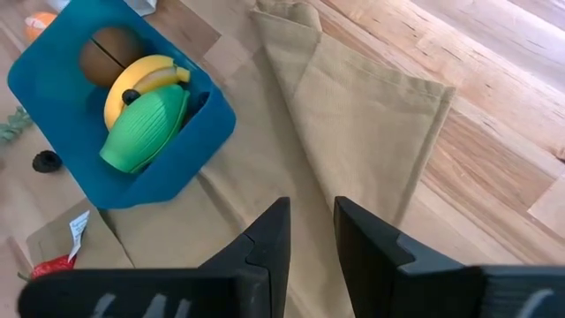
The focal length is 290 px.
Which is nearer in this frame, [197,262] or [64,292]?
[64,292]

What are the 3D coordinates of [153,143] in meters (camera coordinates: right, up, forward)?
(-0.117, 0.014, 0.247)

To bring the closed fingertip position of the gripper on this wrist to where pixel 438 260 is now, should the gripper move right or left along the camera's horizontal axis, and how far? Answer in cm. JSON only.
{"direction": "right", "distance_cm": 2.1}

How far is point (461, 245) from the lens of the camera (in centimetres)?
21.6

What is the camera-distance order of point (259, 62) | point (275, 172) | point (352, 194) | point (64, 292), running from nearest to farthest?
point (64, 292) < point (352, 194) < point (275, 172) < point (259, 62)

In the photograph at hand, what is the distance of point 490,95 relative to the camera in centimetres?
23.2

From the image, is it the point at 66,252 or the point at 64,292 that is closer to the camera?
the point at 64,292

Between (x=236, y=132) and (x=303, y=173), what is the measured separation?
75 millimetres

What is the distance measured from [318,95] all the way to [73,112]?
0.25 meters

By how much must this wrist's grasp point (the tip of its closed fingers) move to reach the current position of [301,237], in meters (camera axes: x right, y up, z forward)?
(0.001, -0.047, 0.131)

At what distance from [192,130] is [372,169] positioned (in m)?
0.15

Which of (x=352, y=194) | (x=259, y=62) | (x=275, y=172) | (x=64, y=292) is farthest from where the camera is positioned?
(x=259, y=62)

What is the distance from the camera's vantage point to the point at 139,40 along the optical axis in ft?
0.92

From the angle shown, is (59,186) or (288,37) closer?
(288,37)

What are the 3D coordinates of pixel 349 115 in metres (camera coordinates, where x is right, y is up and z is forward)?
(0.053, 0.038, 0.247)

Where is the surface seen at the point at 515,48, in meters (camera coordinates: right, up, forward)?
(0.189, 0.093, 0.235)

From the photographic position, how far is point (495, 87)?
23.2 cm

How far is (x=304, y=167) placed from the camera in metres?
0.25

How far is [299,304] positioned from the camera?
0.23 metres

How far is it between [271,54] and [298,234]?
0.537ft

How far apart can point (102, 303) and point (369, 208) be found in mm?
218

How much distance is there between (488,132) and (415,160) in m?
0.06

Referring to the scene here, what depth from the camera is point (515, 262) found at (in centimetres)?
20.7

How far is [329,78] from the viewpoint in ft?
0.82

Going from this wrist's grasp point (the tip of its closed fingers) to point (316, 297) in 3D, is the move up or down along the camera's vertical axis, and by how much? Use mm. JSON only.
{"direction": "down", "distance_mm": 92}

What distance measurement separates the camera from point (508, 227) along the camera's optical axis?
0.696 feet

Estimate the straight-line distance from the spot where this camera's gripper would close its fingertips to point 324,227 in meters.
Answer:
0.14
